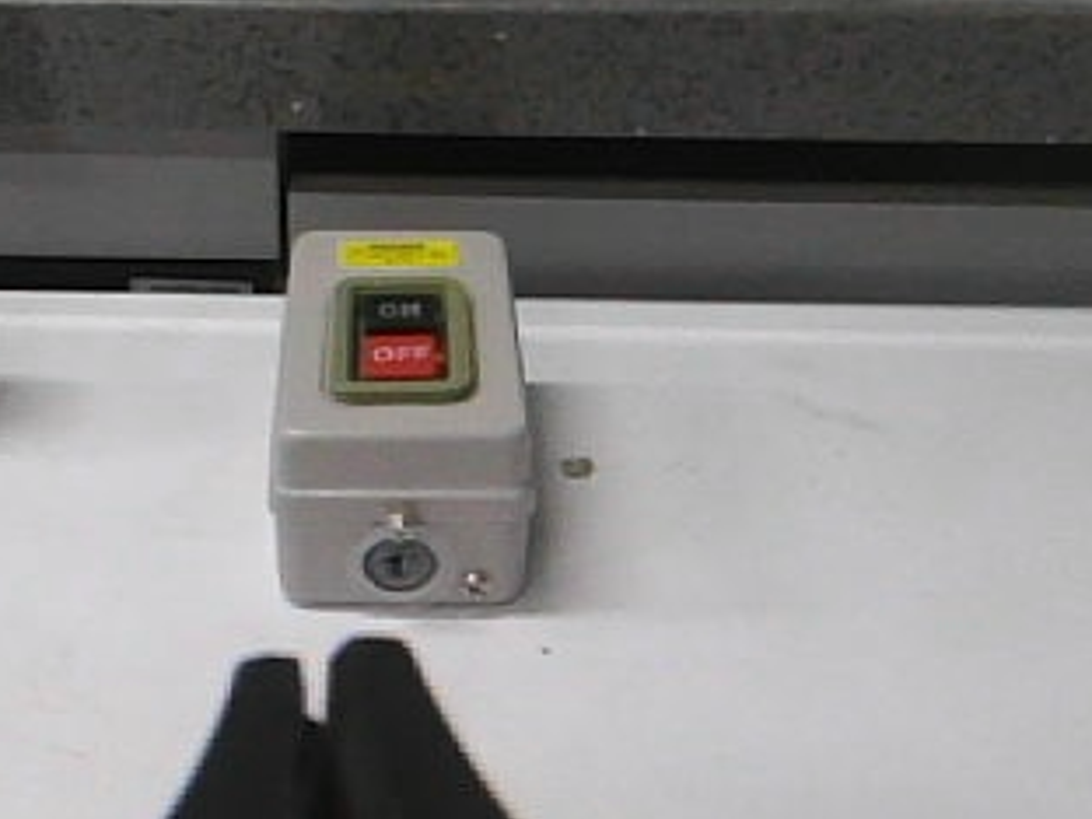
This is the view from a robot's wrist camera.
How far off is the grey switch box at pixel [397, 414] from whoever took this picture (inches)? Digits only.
14.9

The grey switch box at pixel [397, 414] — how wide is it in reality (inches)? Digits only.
2.2

